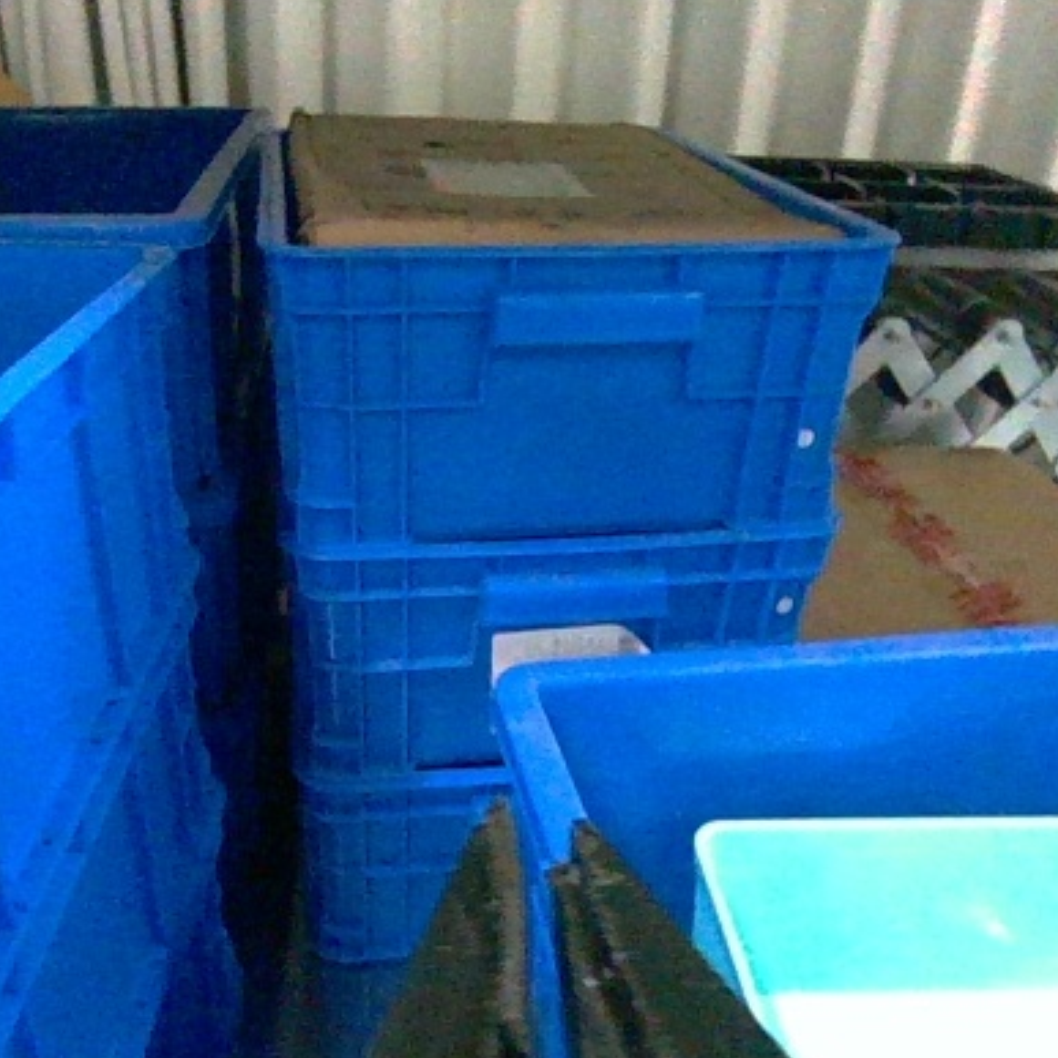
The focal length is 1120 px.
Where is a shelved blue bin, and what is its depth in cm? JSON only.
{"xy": [501, 392], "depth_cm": 56.5}
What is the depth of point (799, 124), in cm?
156.0
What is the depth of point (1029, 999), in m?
0.510
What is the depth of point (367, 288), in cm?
53.1
